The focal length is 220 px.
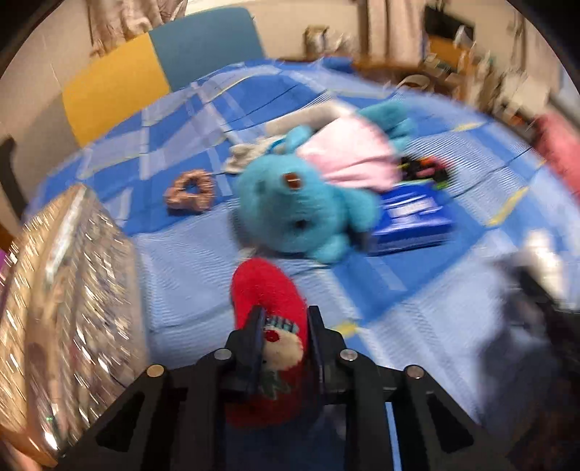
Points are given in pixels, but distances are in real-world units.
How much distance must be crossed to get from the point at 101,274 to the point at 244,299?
3.41 inches

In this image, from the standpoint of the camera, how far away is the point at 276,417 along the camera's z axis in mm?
84

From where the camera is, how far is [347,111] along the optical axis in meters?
0.153

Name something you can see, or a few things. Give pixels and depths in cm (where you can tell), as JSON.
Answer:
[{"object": "small red plush toy", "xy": [270, 294], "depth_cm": 11.9}, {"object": "grey cloth", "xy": [250, 156]}, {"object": "blue checked bedspread", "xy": [203, 246], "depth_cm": 17.7}, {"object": "silver embossed box", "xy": [62, 312]}, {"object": "pink dress", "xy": [351, 153], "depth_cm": 12.9}, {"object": "brown scrunchie", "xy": [190, 190]}]

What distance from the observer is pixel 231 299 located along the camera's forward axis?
0.147 metres

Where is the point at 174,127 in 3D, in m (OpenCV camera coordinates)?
(-0.242, -0.276, 0.390)

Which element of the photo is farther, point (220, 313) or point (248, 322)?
point (220, 313)

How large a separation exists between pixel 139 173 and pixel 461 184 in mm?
501

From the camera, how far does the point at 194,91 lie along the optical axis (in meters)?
0.438

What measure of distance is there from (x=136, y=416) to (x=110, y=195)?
1.339 feet

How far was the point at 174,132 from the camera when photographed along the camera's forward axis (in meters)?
0.381

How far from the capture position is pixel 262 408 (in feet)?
0.271

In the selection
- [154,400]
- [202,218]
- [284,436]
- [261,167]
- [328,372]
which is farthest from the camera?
[202,218]

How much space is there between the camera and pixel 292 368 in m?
0.092

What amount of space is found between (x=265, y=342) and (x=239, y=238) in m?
0.101

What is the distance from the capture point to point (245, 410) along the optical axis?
8.3 centimetres

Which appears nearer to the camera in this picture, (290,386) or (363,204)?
(290,386)

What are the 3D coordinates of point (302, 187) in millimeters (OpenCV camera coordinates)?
(9, -33, 108)
